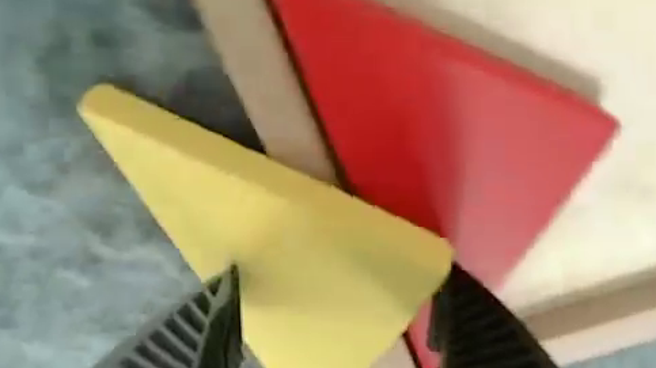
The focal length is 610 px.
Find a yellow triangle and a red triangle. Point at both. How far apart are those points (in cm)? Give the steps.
Yellow triangle: pixel (281, 246), depth ≈ 11.1 cm
Red triangle: pixel (446, 136), depth ≈ 10.7 cm
Difference in the image plane ≈ 3.5 cm
Depth difference = 11.1 - 10.7 = 0.4 cm
Distance = √(difference in the image plane² + depth difference²) = √(3.5² + 0.4²) = 3.5 cm
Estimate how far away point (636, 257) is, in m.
0.13
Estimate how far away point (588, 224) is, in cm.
12.8
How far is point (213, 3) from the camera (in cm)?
9.4
